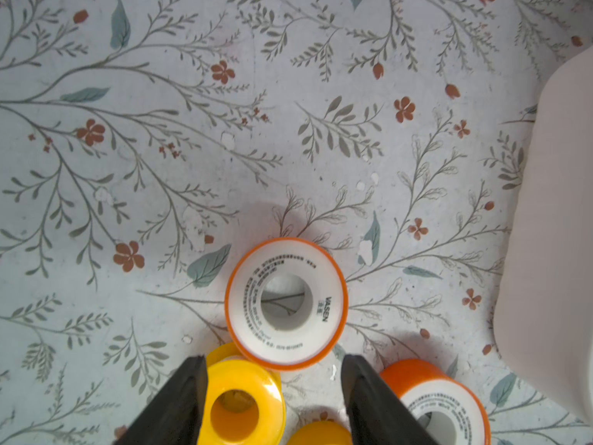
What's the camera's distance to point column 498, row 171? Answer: Somewhere near 20cm.
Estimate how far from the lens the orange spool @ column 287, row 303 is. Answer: It's about 17cm away.
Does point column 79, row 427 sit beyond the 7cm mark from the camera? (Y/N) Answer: Y
